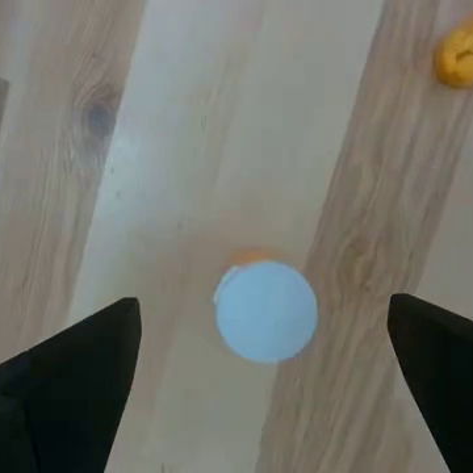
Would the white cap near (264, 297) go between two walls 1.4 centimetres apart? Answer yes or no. No.
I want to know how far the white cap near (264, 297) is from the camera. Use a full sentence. From where the picture was taken, the white cap near (264, 297) is about 10.9 centimetres away.
